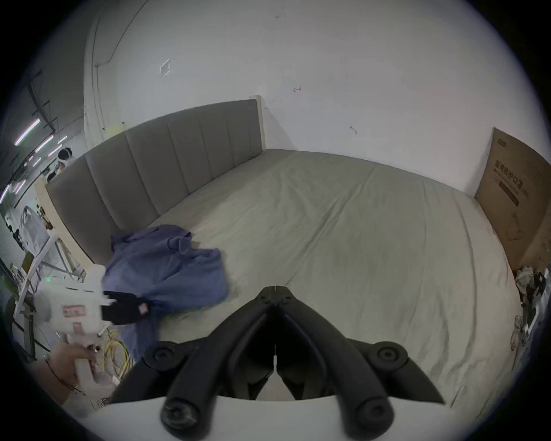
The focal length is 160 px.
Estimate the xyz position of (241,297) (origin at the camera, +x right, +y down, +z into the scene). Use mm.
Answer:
(-65, 147, 286)

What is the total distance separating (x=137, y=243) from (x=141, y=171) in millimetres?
250

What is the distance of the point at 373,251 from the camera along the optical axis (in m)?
0.33

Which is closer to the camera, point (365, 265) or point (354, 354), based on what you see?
point (354, 354)

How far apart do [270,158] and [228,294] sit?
2.579 ft

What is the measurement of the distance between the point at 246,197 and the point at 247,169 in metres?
0.29

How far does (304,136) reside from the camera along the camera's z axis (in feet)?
3.00

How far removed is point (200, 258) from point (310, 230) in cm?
28.1

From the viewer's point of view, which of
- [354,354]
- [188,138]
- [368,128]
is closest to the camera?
[354,354]

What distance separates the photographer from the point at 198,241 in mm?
412

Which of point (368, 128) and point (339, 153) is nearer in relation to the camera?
point (368, 128)

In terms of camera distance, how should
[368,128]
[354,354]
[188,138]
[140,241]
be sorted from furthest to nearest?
1. [368,128]
2. [188,138]
3. [140,241]
4. [354,354]

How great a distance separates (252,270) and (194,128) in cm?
62.4

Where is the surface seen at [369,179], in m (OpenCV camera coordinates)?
(0.403, -0.180, 0.613)

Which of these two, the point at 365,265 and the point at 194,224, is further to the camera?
the point at 194,224

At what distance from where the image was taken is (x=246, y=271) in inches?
13.06

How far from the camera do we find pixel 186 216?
51.6 cm

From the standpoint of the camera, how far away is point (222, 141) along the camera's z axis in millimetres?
720

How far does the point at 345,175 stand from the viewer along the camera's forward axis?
64.9cm

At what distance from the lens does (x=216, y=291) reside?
296mm

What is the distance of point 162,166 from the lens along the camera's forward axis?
0.50 metres

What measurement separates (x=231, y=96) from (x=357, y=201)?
1.11 metres

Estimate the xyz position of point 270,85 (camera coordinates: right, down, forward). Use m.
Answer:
(-0.031, -0.838, 0.780)
